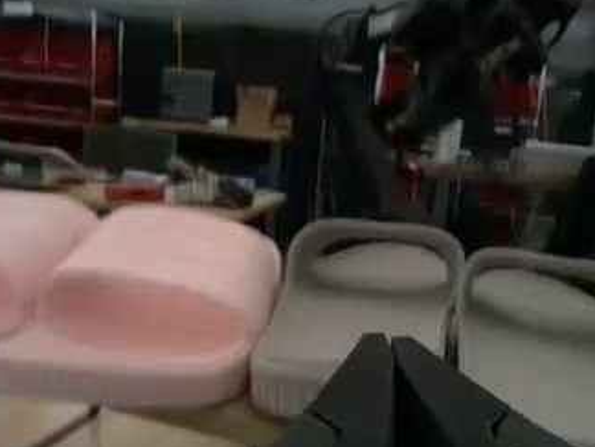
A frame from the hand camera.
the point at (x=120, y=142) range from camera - 10 ft
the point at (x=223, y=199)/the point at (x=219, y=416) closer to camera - the point at (x=219, y=416)
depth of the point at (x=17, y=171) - 7 ft
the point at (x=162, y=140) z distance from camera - 10 ft
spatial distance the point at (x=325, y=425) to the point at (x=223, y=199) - 7 ft
